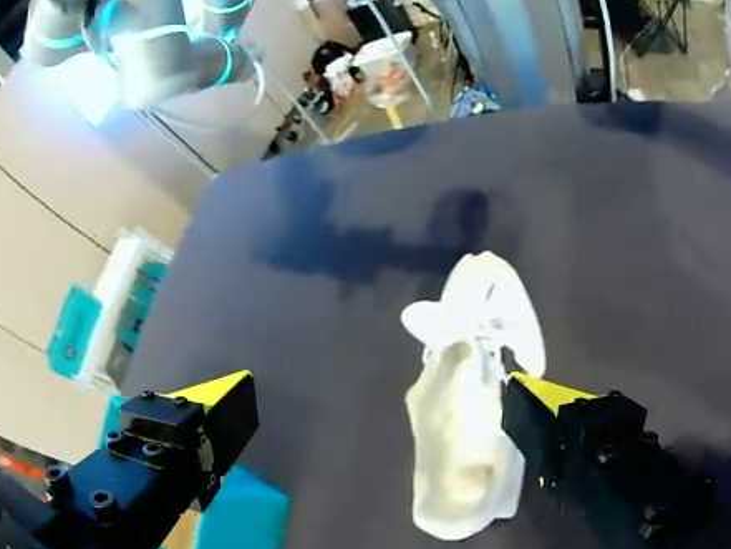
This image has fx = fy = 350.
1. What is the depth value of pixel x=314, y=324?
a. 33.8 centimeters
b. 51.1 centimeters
b.
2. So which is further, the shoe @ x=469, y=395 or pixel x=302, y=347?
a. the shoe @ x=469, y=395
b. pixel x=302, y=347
b.
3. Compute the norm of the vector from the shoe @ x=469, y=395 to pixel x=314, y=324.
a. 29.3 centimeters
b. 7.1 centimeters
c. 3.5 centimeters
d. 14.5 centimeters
a.
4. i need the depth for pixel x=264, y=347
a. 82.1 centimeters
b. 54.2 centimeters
b.
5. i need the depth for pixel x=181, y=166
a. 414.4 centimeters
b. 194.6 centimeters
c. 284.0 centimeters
b.
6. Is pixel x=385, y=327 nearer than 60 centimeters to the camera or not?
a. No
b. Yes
b.
